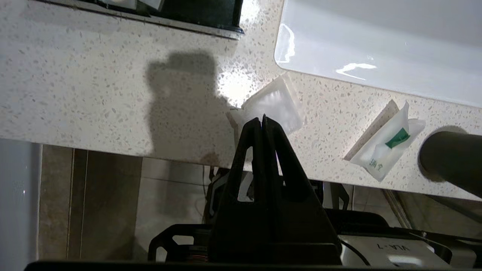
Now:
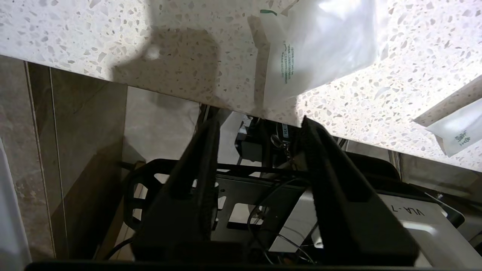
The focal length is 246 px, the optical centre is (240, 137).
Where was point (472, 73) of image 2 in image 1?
[364, 124]
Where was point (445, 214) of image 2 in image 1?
[431, 249]
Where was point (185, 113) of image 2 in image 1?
[192, 204]
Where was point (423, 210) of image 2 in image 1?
[409, 246]
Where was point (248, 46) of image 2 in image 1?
[227, 127]
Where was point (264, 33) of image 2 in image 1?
[235, 120]
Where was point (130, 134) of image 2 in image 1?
[140, 233]
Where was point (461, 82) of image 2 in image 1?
[361, 131]
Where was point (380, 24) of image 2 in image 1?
[297, 106]
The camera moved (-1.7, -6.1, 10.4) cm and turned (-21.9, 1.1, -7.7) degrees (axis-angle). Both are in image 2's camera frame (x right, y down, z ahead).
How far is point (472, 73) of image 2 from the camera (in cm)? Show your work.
Match in image 1: (364, 124)
Lens distortion: small
Without the rotation = (364, 124) rotated by (21.9, -1.1, 7.7) degrees = (376, 42)
Parallax in x = 376 - 472 = -96 px
Pixels from centre = 376 - 240 = 136 px
Depth = (focal length * move right - pixels from centre * move ahead) / parallax = (246 * (-1.7) - 136 * 10.4) / (-96) = (-418.2 - 1414.4) / (-96) = -1832.6 / (-96) = 19.1 cm
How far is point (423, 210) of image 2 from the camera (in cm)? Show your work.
Match in image 1: (409, 246)
Lens distortion: small
Without the rotation = (409, 246) rotated by (21.9, -1.1, 7.7) degrees = (378, 164)
Parallax in y = 164 - 210 = -46 px
Pixels from centre = 164 - 137 = 27 px
Depth = (focal length * move down - pixels from centre * move ahead) / parallax = (246 * (-6.1) - 27 * 10.4) / (-46) = (-1500.6 - 280.8) / (-46) = -1781.4 / (-46) = 38.7 cm
